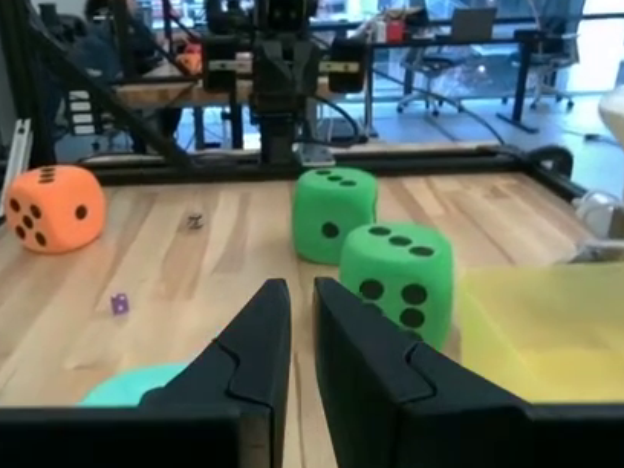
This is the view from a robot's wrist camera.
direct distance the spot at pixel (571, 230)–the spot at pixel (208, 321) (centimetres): 42.2
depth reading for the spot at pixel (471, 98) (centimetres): 439.3
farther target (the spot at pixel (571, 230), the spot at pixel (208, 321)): spot at pixel (571, 230)
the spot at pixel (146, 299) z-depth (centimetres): 44.8
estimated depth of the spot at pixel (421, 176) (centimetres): 77.0
